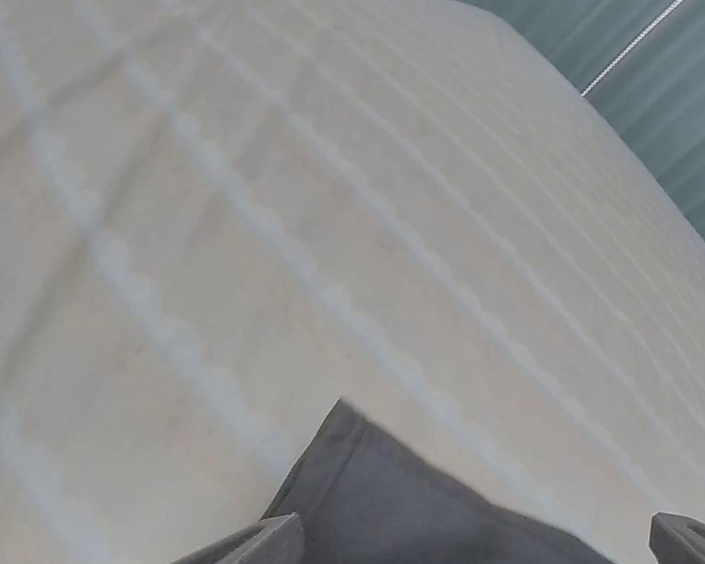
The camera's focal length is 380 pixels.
Input: Find the real distance, not the image one, between the spot at column 143, row 367 and the spot at column 432, row 78.
Output: 42.8 cm
Input: How much distance separates the camera from the spot at column 432, row 78?
Output: 43.0 cm
Input: The spot at column 316, row 269 and the spot at column 247, row 354: distance?
Output: 6.3 cm
